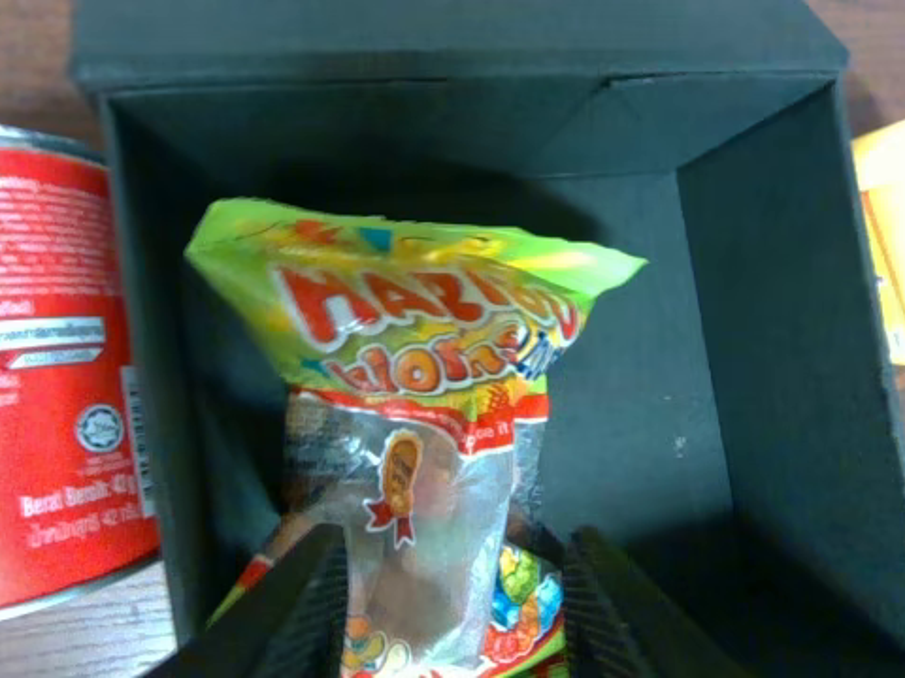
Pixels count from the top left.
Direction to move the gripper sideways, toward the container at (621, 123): right.
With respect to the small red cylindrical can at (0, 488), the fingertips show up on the right side of the frame.
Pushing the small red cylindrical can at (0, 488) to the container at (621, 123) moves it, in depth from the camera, farther
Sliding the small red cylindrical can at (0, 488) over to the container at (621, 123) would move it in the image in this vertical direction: up.
